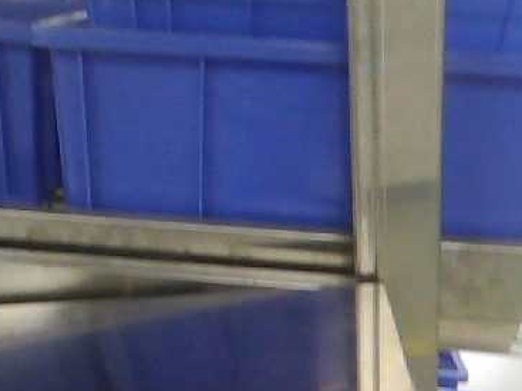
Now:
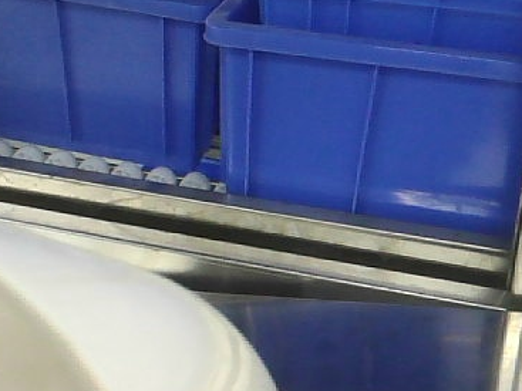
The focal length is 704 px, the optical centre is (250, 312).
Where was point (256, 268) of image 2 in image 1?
[108, 277]
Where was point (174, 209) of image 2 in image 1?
[13, 226]
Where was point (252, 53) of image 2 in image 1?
[80, 55]
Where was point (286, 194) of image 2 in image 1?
[132, 207]
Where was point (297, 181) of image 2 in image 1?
[142, 191]
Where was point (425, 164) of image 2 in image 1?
[264, 160]
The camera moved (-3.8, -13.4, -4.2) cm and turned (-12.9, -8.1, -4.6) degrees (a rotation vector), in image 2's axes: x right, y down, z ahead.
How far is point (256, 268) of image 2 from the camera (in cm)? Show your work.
Match in image 1: (108, 277)
Lens distortion: small
Without the rotation = (108, 277) rotated by (12.9, 8.1, 4.6) degrees = (216, 108)
Disparity in y = 108 − 268 = -160 px
Pixels from centre = 108 − 312 = -204 px
Depth = (focal length × move down − pixels from centre × move ahead) ÷ disparity = (704 × (-13.4) − (-204) × (-4.2)) ÷ (-160) = (-9433.6 − 856.8) ÷ (-160) = -10290.4 ÷ (-160) = 64.3 cm
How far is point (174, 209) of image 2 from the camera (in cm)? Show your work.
Match in image 1: (13, 226)
Lens distortion: small
Without the rotation = (13, 226) rotated by (12.9, 8.1, 4.6) degrees = (124, 48)
Disparity in y = 48 − 209 = -161 px
Pixels from centre = 48 − 312 = -264 px
Depth = (focal length × move down − pixels from centre × move ahead) ÷ disparity = (704 × (-13.4) − (-264) × (-4.2)) ÷ (-161) = (-9433.6 − 1108.8) ÷ (-161) = -10542.4 ÷ (-161) = 65.5 cm
